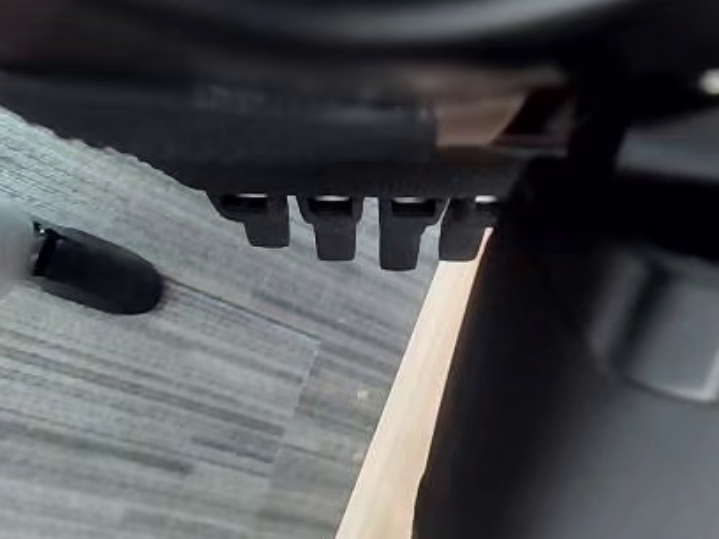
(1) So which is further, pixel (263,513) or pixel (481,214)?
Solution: Farther: pixel (263,513)
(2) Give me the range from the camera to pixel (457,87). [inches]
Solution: Roughly 1.9 inches from the viewpoint.
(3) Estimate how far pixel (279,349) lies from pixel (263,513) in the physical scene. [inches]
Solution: 8.1 inches or so.
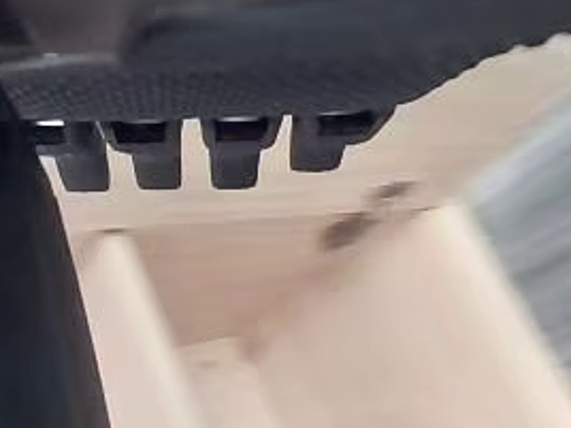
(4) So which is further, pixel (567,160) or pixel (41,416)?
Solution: Farther: pixel (567,160)
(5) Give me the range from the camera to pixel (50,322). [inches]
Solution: Roughly 2.4 inches from the viewpoint.
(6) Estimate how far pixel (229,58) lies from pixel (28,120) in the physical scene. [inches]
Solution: 1.2 inches or so.
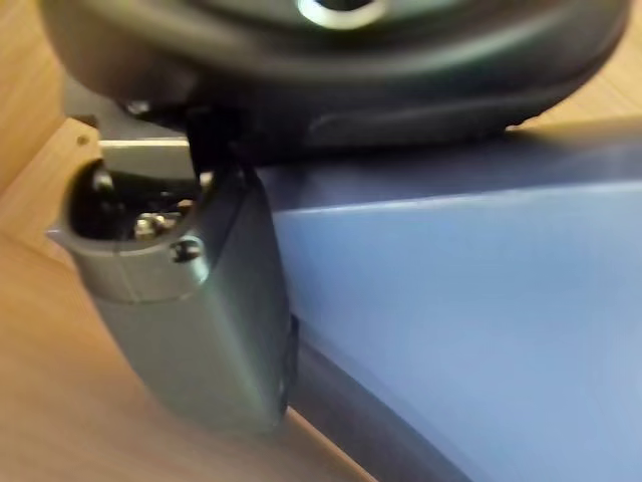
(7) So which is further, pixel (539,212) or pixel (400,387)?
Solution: Farther: pixel (400,387)
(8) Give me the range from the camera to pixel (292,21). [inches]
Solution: Roughly 1.5 inches from the viewpoint.
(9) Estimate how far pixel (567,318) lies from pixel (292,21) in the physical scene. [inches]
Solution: 3.5 inches or so.
